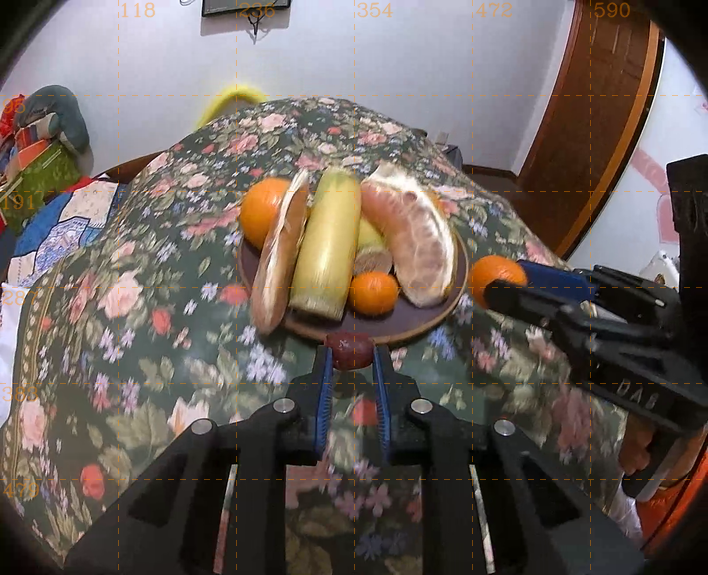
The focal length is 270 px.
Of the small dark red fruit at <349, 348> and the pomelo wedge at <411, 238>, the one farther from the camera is the pomelo wedge.
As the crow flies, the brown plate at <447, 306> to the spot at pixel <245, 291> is 5.8 in.
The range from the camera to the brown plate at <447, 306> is 7.4 in.
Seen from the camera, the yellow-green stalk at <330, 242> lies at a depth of 6.8 in.
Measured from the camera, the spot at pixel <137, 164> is 22.4 in away.
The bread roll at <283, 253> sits 6.1 in from the camera.
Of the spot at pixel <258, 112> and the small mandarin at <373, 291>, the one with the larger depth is the spot at pixel <258, 112>.
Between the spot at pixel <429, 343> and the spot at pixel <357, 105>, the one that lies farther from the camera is the spot at pixel <357, 105>.
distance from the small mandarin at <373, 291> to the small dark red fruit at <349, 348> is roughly 2.3 in
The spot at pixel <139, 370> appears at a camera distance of 5.1 in.
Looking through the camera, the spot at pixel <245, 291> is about 7.4 in away.
